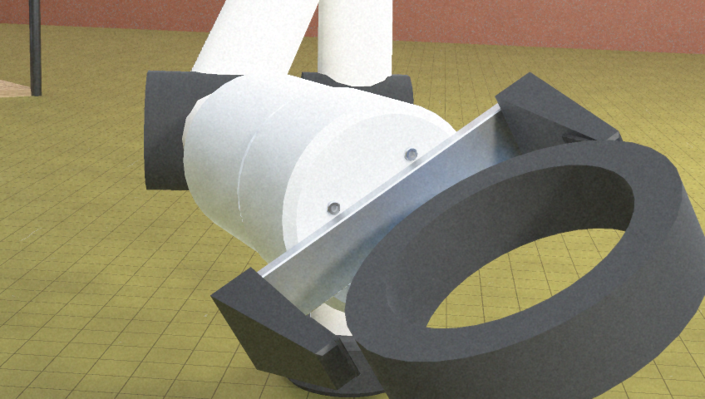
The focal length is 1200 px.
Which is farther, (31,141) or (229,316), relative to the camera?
(31,141)

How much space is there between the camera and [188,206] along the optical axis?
1.22 metres

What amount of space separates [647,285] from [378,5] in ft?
1.42

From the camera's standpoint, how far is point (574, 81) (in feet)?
8.36

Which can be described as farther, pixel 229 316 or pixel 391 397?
pixel 229 316

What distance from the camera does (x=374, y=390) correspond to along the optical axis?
0.72 meters

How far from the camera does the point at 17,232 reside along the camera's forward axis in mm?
1089

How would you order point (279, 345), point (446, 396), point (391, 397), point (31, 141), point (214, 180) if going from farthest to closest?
point (31, 141), point (214, 180), point (279, 345), point (391, 397), point (446, 396)

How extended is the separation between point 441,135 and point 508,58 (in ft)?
8.73

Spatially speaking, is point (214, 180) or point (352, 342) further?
point (352, 342)

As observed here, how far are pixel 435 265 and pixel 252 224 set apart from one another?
91mm

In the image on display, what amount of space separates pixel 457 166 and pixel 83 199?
0.87 m

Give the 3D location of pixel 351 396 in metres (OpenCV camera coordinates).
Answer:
(-0.001, 0.119, 0.723)

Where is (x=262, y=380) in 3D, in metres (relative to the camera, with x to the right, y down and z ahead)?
(-0.056, 0.112, 0.746)

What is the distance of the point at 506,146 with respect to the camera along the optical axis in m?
0.43

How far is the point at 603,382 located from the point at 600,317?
0.02 m

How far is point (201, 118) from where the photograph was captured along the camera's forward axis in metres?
0.51

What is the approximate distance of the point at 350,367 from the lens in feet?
1.16

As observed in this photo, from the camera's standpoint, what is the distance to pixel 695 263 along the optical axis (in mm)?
315

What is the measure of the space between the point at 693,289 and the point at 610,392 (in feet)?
1.48

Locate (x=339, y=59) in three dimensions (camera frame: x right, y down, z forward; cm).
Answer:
(-0.8, -8.2, 70.3)

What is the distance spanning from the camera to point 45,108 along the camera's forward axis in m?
1.86

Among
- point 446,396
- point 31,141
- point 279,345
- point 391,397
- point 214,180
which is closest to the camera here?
point 446,396
